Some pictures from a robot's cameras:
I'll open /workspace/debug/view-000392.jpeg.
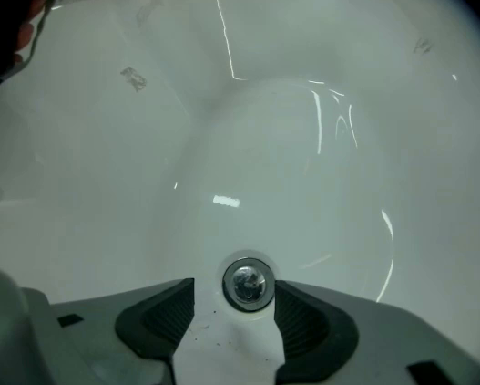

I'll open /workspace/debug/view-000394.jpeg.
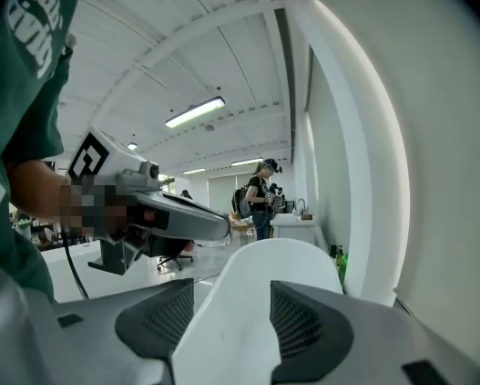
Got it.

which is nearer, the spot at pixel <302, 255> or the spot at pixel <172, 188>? Comparing the spot at pixel <302, 255> and the spot at pixel <172, 188>, the smaller distance from the camera belongs to the spot at pixel <302, 255>.
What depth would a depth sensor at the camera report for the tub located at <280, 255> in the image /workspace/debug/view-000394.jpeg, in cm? The camera sees the tub located at <280, 255> in the image /workspace/debug/view-000394.jpeg at a depth of 99.2 cm.
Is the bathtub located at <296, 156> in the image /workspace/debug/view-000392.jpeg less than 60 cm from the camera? Yes.
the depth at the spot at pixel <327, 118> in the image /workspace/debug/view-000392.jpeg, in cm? The depth at the spot at pixel <327, 118> in the image /workspace/debug/view-000392.jpeg is 32.2 cm.
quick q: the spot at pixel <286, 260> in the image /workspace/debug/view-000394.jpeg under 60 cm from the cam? No.
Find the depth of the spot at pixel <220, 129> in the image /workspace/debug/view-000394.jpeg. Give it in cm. The camera is separated from the spot at pixel <220, 129> in the image /workspace/debug/view-000394.jpeg by 292.6 cm.
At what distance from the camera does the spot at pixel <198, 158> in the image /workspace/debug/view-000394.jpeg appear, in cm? The distance from the camera to the spot at pixel <198, 158> in the image /workspace/debug/view-000394.jpeg comes out to 452.3 cm.
